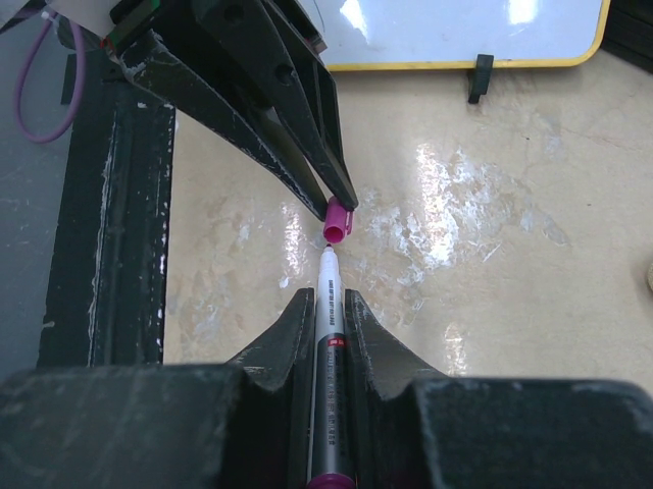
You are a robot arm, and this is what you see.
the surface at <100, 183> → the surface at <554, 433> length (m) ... 0.437
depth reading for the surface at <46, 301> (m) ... 0.358
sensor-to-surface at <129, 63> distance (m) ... 0.154
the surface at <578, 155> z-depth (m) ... 0.329
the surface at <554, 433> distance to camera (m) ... 0.030
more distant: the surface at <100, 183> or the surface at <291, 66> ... surface at <100, 183>
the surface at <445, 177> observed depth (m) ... 0.342
